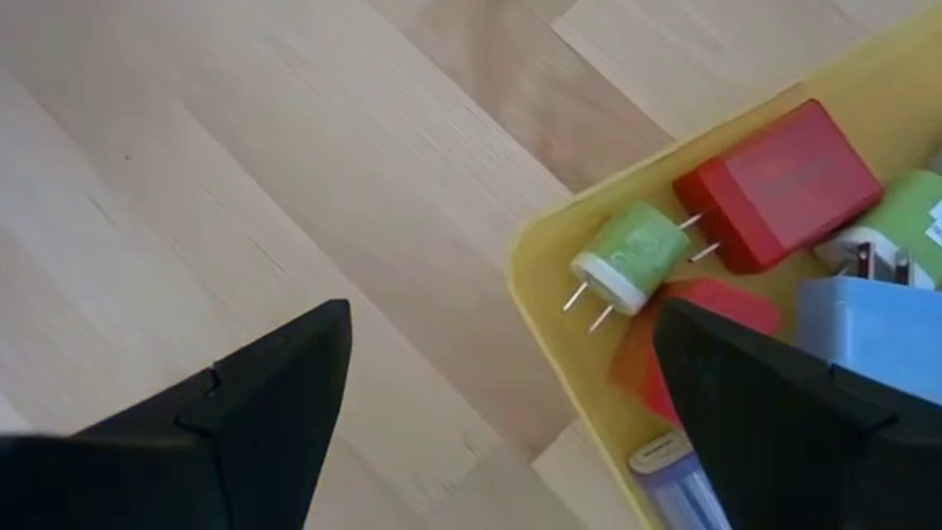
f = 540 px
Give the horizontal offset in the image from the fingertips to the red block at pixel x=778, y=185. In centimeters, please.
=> right by 10.5cm
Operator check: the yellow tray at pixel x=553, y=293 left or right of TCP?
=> right
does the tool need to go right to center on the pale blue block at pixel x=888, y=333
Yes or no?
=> yes
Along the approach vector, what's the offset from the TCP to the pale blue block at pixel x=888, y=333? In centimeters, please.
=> approximately 4.6cm
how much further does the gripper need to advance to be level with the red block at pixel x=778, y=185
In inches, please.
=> approximately 3.7in
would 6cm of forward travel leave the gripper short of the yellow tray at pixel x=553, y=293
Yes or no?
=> yes
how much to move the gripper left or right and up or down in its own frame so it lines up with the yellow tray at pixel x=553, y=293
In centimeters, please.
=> right by 2.7cm / down by 4.5cm
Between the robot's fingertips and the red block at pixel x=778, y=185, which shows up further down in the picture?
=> the robot's fingertips
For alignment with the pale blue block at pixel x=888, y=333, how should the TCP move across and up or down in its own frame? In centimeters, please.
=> right by 12.0cm / down by 2.9cm
